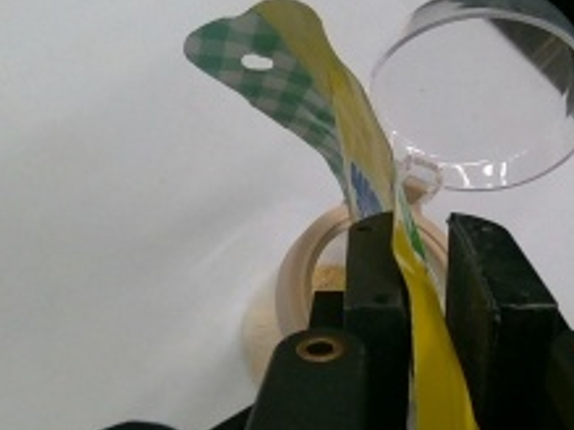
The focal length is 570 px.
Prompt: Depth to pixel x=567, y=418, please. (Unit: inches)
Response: 2.5 in.

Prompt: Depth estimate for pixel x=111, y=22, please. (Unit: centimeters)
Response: 33.6 cm.

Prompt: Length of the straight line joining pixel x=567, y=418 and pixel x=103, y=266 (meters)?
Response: 0.249 m.

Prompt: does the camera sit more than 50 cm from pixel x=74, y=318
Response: No.

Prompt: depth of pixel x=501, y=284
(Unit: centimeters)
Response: 8.0 cm.

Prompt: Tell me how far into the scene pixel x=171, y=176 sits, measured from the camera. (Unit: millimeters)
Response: 309 mm.

